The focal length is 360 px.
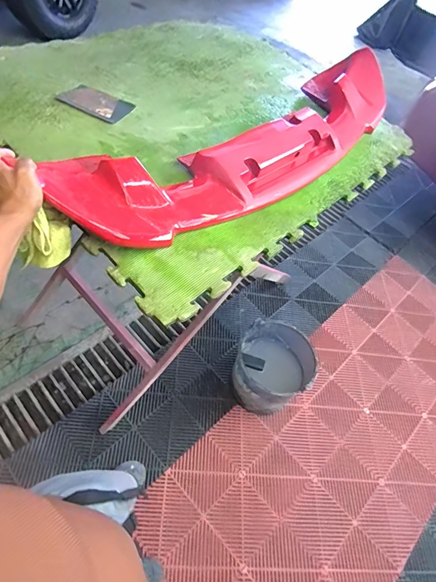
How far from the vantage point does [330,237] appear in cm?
208.3

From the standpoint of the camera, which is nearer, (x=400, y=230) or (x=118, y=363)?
(x=118, y=363)

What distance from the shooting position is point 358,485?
4.508ft

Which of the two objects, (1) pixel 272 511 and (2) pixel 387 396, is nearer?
(1) pixel 272 511

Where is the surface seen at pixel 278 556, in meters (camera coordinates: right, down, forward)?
(0.202, 0.885, 1.213)

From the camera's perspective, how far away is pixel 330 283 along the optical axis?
75.48 inches

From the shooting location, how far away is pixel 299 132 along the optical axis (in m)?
0.877

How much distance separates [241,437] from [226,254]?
3.133ft

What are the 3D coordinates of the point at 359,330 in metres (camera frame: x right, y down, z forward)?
(0.686, 0.190, 1.759)

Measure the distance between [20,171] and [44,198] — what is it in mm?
49

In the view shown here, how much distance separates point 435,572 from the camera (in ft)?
4.099

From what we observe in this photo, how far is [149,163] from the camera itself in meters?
0.779

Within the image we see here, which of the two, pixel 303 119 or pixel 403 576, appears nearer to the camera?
pixel 303 119

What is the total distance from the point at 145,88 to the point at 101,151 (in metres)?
0.316

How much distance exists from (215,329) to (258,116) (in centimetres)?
91.8

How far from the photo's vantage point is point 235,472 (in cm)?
132.9

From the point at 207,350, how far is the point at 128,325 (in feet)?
1.192

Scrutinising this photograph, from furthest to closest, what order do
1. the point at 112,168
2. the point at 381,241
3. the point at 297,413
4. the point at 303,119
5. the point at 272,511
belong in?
the point at 381,241
the point at 297,413
the point at 272,511
the point at 303,119
the point at 112,168

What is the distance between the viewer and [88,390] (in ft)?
4.925

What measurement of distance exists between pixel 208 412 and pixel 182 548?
446mm

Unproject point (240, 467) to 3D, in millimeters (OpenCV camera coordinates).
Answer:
(85, 651, 1341)

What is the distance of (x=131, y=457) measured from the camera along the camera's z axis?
130.8 centimetres

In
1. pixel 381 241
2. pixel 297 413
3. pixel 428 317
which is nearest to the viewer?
pixel 297 413
